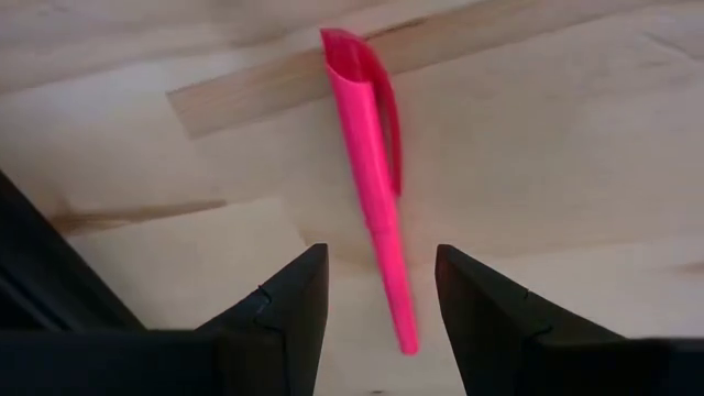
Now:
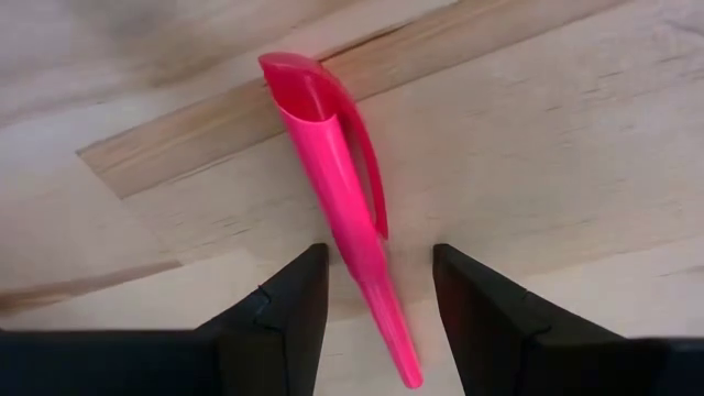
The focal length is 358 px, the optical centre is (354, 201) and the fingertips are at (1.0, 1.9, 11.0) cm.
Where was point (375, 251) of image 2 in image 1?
[389, 214]
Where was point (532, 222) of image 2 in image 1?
[527, 202]
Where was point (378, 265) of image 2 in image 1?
[391, 228]
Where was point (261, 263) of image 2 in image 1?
[293, 210]
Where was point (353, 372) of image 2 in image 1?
[357, 335]
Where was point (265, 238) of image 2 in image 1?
[300, 188]
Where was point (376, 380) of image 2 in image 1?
[377, 345]
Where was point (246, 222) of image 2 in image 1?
[286, 172]
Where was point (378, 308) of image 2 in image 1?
[386, 273]
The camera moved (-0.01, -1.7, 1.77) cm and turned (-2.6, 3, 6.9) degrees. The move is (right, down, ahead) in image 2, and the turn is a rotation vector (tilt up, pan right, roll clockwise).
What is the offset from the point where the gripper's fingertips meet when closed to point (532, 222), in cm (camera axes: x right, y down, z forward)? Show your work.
In image 1: (527, 202)
Lens distortion: small
Without the rotation = (527, 202) rotated by (2.6, -3, -6.9) degrees = (503, 167)
Parallax in y = 167 - 222 = -55 px
Pixels from centre = 167 - 201 = -34 px
Depth = (focal length · move down - pixels from centre · move ahead) / parallax = (358 · (-1.7) - (-34) · 1.77) / (-55) = (-608.6 - (-60.18)) / (-55) = -548.42 / (-55) = 10.0 cm
Right of the camera = (x - centre x) · depth / focal length = (532 - 354) · 10.0 / 358 = 5.0 cm
Down from the camera = (y - centre y) · depth / focal length = (222 - 201) · 10.0 / 358 = 0.6 cm
From the fingertips = (right, down, depth) - fingertips = (5.0, 0.6, 10.0) - (1.0, 1.9, 11.0) = (4.0, -1.3, -1.0) cm
Between the fingers? maybe
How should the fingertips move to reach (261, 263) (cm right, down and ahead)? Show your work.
In image 1: (293, 210)
Lens distortion: small
Without the rotation = (293, 210) rotated by (2.6, -3, -6.9) degrees = (274, 202)
Parallax in y = 202 - 263 = -61 px
Pixels from centre = 202 - 201 = 1 px
Depth = (focal length · move down - pixels from centre · move ahead) / parallax = (358 · (-1.7) - 1 · 1.77) / (-61) = (-608.6 - 1.77) / (-61) = -610.37 / (-61) = 10.0 cm
Right of the camera = (x - centre x) · depth / focal length = (261 - 354) · 10.0 / 358 = -2.6 cm
Down from the camera = (y - centre y) · depth / focal length = (263 - 201) · 10.0 / 358 = 1.7 cm
From the fingertips = (right, down, depth) - fingertips = (-2.6, 1.7, 10.0) - (1.0, 1.9, 11.0) = (-3.6, -0.2, -1.0) cm
Between the fingers? maybe
